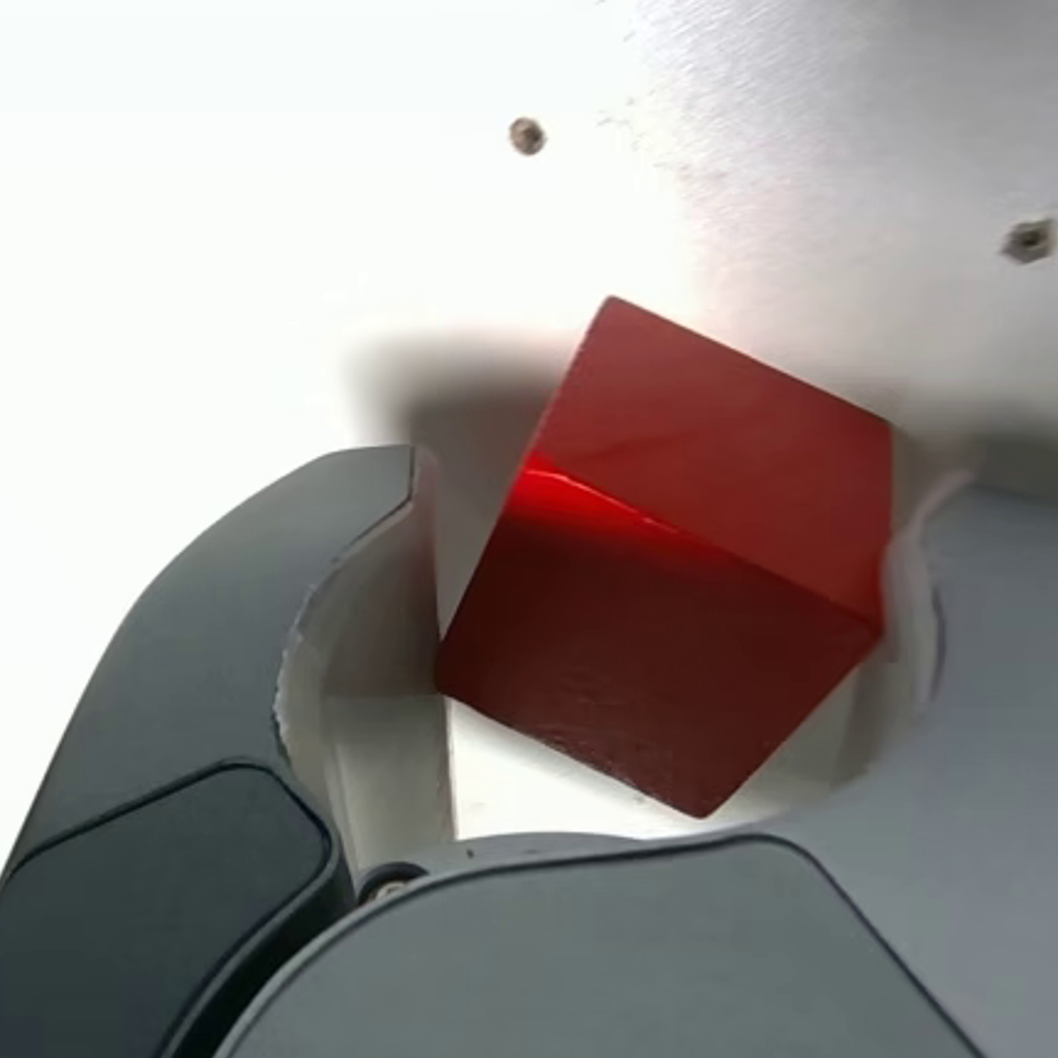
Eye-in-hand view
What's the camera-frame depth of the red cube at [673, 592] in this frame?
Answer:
That's 10.1 cm.
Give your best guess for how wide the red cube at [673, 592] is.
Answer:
Maybe 4.0 cm.
